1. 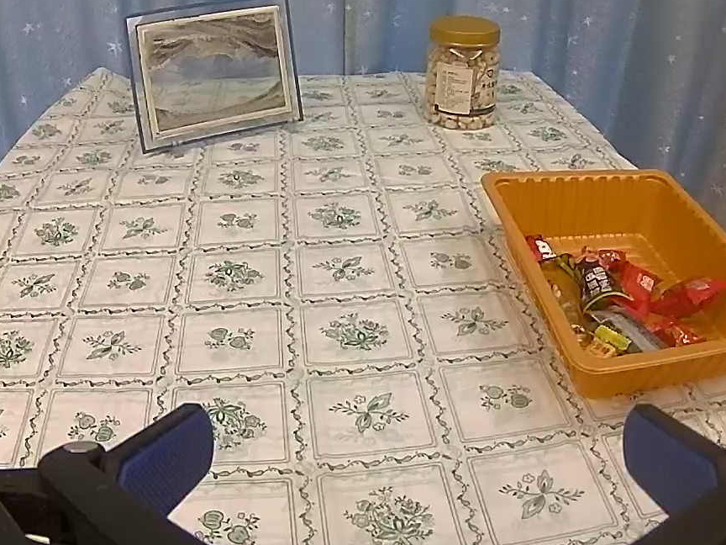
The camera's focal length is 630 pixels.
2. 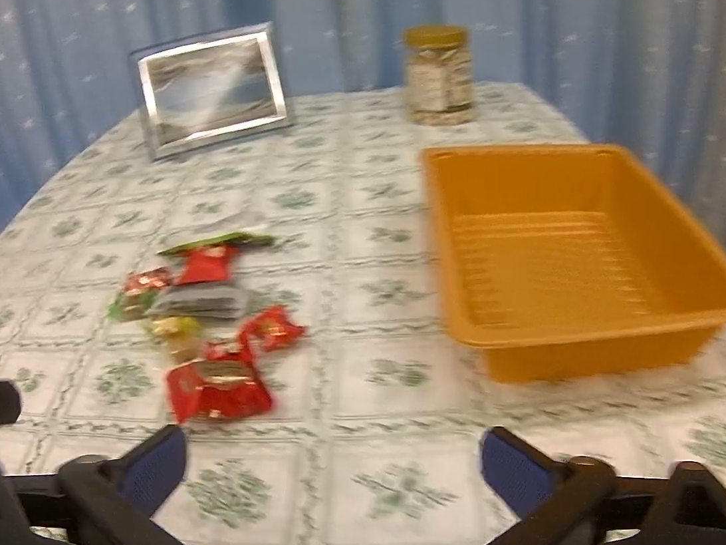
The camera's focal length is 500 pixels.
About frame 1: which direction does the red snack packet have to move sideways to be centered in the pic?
left
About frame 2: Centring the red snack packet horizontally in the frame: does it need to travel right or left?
right
